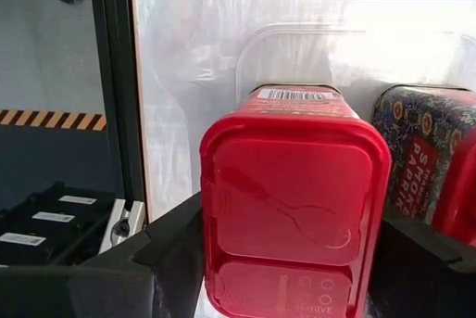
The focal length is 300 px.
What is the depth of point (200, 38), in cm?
15.0
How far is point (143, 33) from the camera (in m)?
0.154
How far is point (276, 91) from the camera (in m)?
0.124
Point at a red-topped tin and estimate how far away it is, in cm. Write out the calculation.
Pixel: (297, 160)
Endpoints: (203, 200), (383, 202)
Apparent size = sqrt((383 - 203)**2 + (202 - 200)**2) = 180 px
Real size ~ 4.5 cm
Depth = focal length * real size / apparent size = 300 * 4.5 / 180 = 7.5 cm
